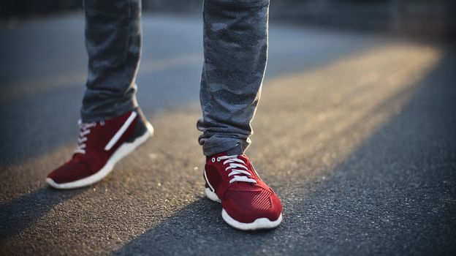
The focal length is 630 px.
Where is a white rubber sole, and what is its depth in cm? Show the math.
Location: (108, 164)
Opposite edges: (58, 189), (153, 133)
Apparent size = sqrt((153 - 58)^2 + (189 - 133)^2) = 110 px
True size ≈ 24.5 cm
Depth = focal length * true size / apparent size = 630 * 24.5 / 110 = 140.3 cm
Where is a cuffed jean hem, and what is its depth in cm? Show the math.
Location: (109, 110)
Opposite edges: (81, 119), (137, 102)
Apparent size = sqrt((137 - 81)^2 + (119 - 102)^2) = 59 px
True size ≈ 13.0 cm
Depth = focal length * true size / apparent size = 630 * 13.0 / 59 = 138.8 cm
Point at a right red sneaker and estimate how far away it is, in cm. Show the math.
Location: (101, 149)
Opposite edges: (52, 186), (144, 117)
Apparent size = sqrt((144 - 52)^2 + (186 - 117)^2) = 115 px
True size ≈ 25.4 cm
Depth = focal length * true size / apparent size = 630 * 25.4 / 115 = 139.1 cm
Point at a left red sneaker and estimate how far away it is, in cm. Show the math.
Location: (241, 192)
Opposite edges: (211, 156), (271, 227)
Apparent size = sqrt((271 - 211)^2 + (227 - 156)^2) = 93 px
True size ≈ 17.9 cm
Depth = focal length * true size / apparent size = 630 * 17.9 / 93 = 121.3 cm
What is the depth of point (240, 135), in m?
1.236
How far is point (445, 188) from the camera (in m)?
1.313
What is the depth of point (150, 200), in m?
1.293
